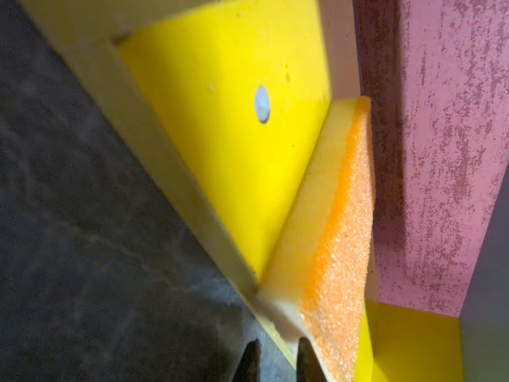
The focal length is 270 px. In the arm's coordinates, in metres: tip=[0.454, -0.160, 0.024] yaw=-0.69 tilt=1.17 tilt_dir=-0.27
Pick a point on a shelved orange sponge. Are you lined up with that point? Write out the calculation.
Shelved orange sponge: at (310, 292)
Where the gripper would land if lowered straight down: (242, 346)
Gap right in the image ≈ -0.004 m
Gap up in the image ≈ 0.025 m
Image right, in the arm's axes = (cos(yaw), sin(yaw)) = (cos(-0.69), sin(-0.69)) = (0.771, -0.637)
Image up, in the arm's axes = (-sin(yaw), cos(yaw)) = (0.637, 0.771)
Move = gap right × image right + gap up × image up = -0.004 × (0.771, -0.637) + 0.025 × (0.637, 0.771) = (0.013, 0.022) m
Target = tip + move = (0.454, -0.160) + (0.013, 0.022) = (0.467, -0.138) m
Distance to move = √(0.013² + 0.022²) = 0.026 m
Lined up (within 0.02 m)? 0.026 ≥ 0.02, so no
